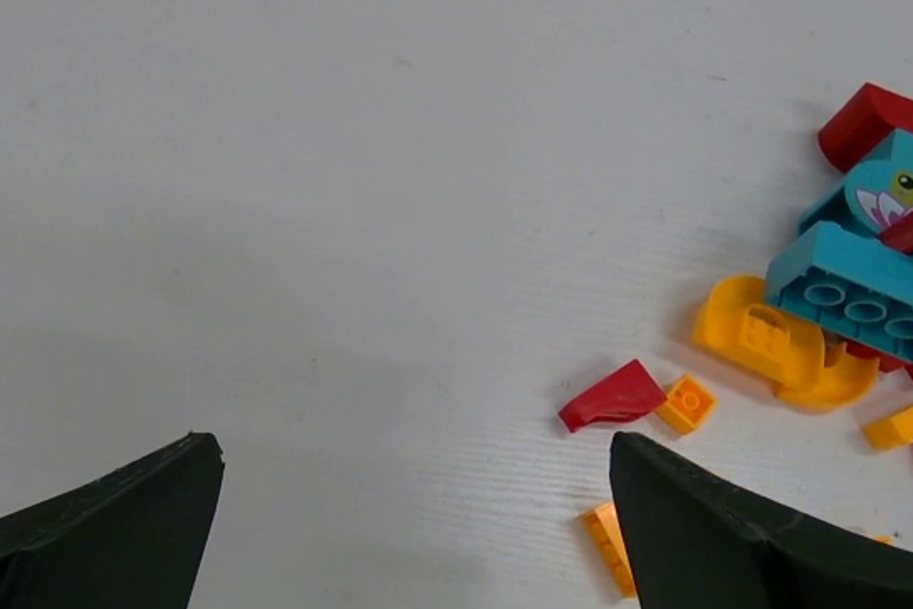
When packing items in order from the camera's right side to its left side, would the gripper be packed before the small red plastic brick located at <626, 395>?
no
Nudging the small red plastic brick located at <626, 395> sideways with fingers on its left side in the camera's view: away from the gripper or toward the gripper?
away from the gripper
